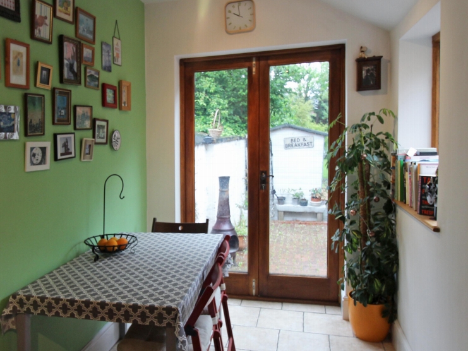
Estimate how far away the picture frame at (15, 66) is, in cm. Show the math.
Endpoints: (17, 40), (17, 88)
Real span ≈ 22.2 cm
Apparent span = 88 - 40 = 48 px
Focal length ≈ 470 px
Depth = focal length * real span / apparent span = 470 * 22.2 / 48 = 217.4 cm
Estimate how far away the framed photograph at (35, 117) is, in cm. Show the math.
Endpoints: (34, 93), (34, 135)
Real span ≈ 21.1 cm
Apparent span = 135 - 93 = 42 px
Depth = focal length * real span / apparent span = 470 * 21.1 / 42 = 236.1 cm
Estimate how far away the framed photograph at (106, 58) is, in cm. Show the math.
Endpoints: (106, 42), (107, 71)
Real span ≈ 19.5 cm
Apparent span = sqrt((107 - 106)^2 + (71 - 42)^2) = 29 px
Depth = focal length * real span / apparent span = 470 * 19.5 / 29 = 316.0 cm
